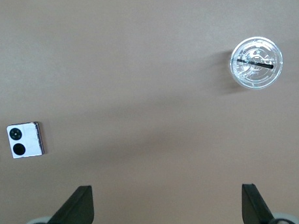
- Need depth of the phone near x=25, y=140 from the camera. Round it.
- 63 cm
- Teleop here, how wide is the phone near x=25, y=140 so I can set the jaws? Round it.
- 8 cm
